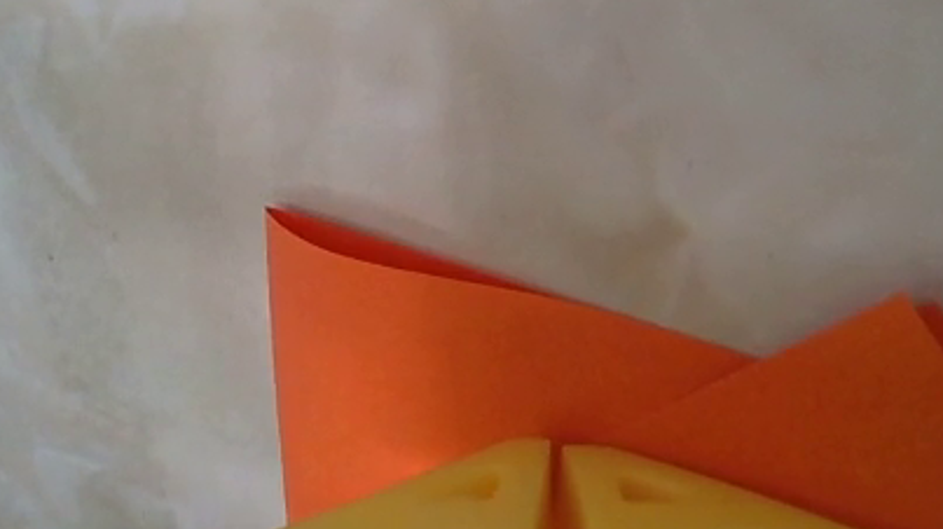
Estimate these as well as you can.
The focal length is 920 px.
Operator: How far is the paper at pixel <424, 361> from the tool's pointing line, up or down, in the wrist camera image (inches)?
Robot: 0.5 up
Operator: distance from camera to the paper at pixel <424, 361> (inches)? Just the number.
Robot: 3.6
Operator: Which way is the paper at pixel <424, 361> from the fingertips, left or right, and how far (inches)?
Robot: 0.6 left
